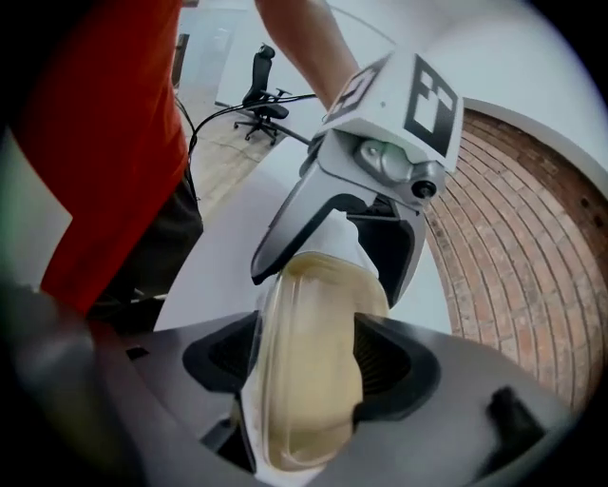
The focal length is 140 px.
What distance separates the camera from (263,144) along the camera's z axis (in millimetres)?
1625

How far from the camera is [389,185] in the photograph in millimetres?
107

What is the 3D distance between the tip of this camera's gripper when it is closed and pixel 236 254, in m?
0.091

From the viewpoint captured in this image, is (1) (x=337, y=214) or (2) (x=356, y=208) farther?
(1) (x=337, y=214)

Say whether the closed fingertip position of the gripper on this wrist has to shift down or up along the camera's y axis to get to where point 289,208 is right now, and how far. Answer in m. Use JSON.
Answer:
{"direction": "up", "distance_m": 0.077}

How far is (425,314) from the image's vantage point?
0.807ft

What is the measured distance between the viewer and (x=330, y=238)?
0.749 ft

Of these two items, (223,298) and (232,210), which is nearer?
(223,298)

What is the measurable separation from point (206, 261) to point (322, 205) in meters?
0.129

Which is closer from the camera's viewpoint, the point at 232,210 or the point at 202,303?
the point at 202,303

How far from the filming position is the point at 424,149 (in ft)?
0.257

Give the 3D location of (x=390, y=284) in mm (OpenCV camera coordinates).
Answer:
(95, 47, 140)

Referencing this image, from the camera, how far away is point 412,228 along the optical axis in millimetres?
126

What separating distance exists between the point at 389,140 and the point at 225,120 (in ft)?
8.570

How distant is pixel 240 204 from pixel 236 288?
11.3 cm

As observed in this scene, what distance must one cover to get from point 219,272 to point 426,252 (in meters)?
0.578

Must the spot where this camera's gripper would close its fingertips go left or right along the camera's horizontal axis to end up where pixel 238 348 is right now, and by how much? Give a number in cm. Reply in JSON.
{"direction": "left", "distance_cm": 2.2}

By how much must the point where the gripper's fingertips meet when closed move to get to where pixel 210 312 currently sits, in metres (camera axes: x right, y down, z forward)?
(-0.081, 0.013, 0.005)

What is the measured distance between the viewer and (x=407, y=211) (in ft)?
0.399

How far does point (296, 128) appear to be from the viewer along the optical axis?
75.44 inches

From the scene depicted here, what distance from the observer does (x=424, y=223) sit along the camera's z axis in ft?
0.423

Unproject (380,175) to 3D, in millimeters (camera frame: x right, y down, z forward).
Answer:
(61, -54, 102)

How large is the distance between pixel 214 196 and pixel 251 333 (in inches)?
50.12

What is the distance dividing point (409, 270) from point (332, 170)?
0.131 metres

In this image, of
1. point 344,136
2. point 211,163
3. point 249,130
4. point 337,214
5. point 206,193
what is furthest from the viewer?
point 249,130

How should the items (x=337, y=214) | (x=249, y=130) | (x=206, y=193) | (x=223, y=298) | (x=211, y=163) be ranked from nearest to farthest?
1. (x=223, y=298)
2. (x=337, y=214)
3. (x=206, y=193)
4. (x=211, y=163)
5. (x=249, y=130)

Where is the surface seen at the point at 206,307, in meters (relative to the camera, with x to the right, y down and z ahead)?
(-0.092, 0.062, 0.112)
